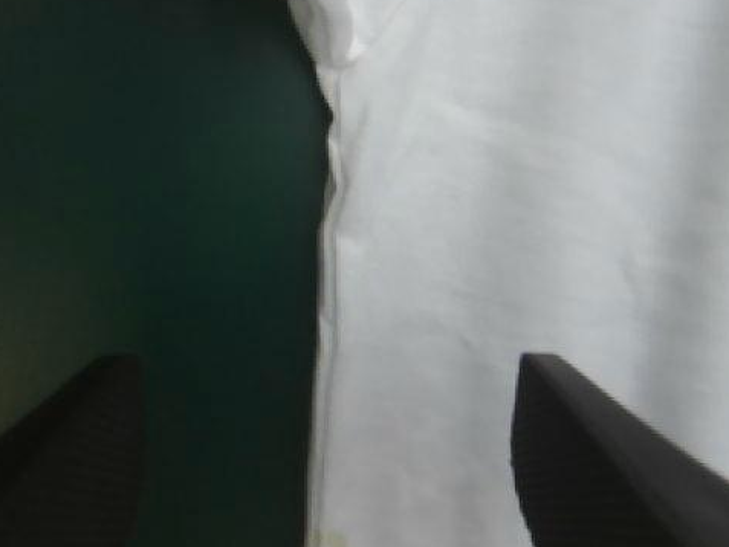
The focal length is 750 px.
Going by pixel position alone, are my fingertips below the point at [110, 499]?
no

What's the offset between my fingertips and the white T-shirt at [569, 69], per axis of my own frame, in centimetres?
right 5.0 centimeters / up 4.3 centimeters / forward 5.9 centimeters

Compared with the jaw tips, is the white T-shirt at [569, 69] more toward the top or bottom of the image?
top

